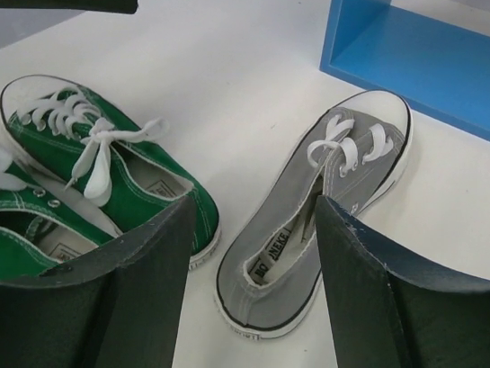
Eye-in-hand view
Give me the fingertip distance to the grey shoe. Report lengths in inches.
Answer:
3.7 in
